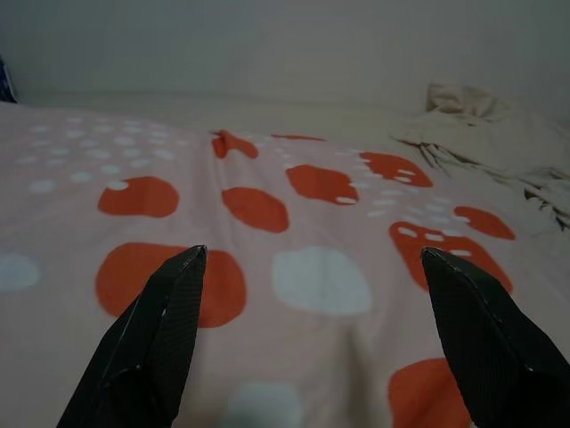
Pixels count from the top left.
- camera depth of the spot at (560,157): 82.1 cm
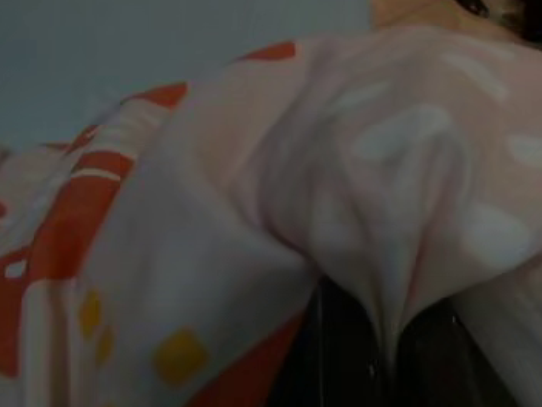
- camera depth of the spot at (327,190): 9.3 cm
